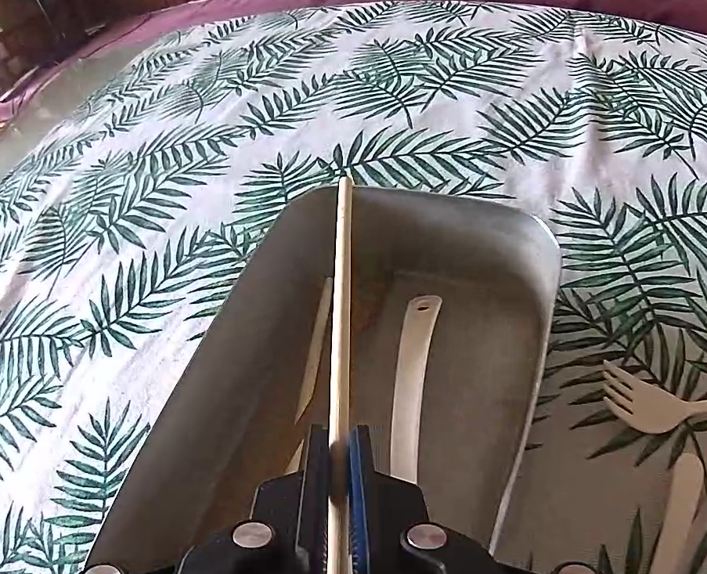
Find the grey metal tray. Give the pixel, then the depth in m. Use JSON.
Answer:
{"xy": [536, 294], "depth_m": 0.205}

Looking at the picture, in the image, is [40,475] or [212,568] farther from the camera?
[40,475]

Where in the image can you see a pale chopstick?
[340, 343]

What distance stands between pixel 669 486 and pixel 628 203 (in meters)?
0.167

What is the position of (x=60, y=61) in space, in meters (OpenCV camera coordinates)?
(-0.947, -0.764, 1.249)

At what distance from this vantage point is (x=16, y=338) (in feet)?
0.931

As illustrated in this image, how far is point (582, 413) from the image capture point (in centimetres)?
18.3

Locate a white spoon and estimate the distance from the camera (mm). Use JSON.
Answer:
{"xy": [410, 374], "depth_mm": 188}

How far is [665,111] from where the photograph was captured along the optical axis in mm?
304

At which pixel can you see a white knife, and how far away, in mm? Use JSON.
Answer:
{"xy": [673, 521], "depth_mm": 143}

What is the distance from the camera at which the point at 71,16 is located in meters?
1.324

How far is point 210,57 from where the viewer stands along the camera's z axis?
1.729 ft

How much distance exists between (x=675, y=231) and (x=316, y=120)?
269 millimetres

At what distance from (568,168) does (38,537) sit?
0.373 metres

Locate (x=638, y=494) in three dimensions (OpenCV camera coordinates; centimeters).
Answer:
(11.5, 8.0, 15.5)

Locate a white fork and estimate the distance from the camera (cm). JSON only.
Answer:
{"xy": [653, 408], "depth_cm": 17.2}

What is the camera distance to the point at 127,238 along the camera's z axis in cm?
32.2

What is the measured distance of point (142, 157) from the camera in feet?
1.298

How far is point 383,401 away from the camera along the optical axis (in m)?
0.202

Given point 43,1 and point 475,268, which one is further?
point 43,1

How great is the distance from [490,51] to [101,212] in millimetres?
370

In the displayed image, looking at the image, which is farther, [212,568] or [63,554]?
[63,554]
